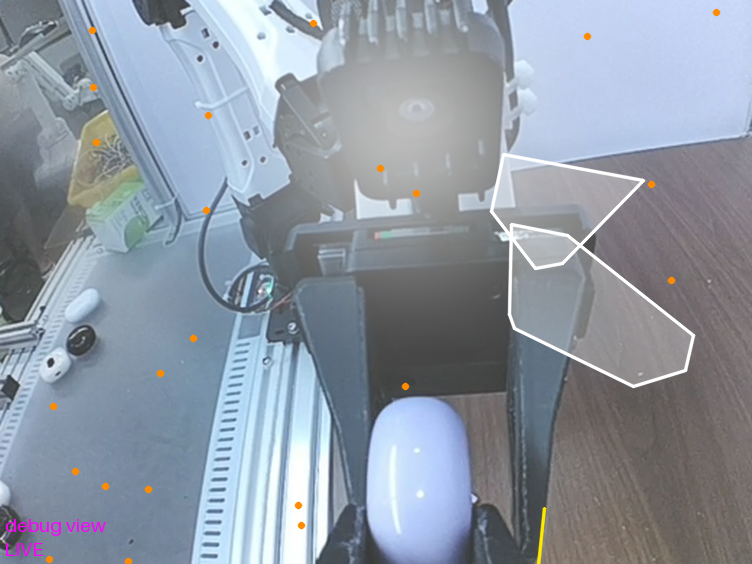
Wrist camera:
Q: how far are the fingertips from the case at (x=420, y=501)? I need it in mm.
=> 18 mm
